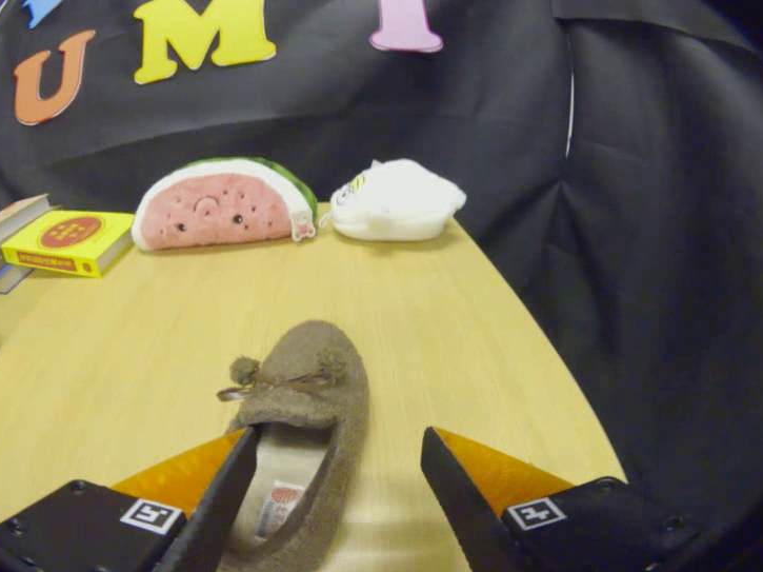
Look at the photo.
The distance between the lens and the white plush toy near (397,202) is 0.460 metres.
